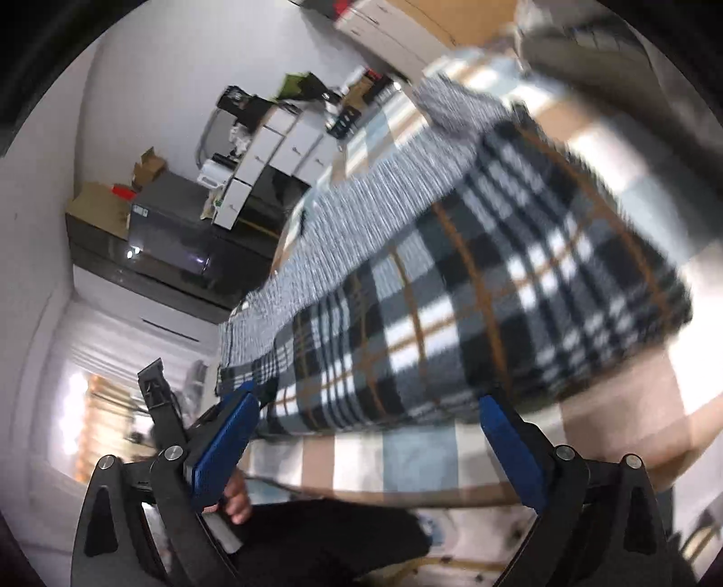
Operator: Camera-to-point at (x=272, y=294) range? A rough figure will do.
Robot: 31 centimetres.
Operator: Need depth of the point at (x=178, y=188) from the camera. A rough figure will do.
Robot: 159 centimetres.
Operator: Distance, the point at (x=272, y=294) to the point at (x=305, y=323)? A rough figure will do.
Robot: 10 centimetres.
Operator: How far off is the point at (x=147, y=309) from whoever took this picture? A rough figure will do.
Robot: 229 centimetres.
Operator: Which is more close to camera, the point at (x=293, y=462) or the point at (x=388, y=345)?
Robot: The point at (x=388, y=345).
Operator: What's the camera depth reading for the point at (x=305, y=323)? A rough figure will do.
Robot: 23 centimetres.
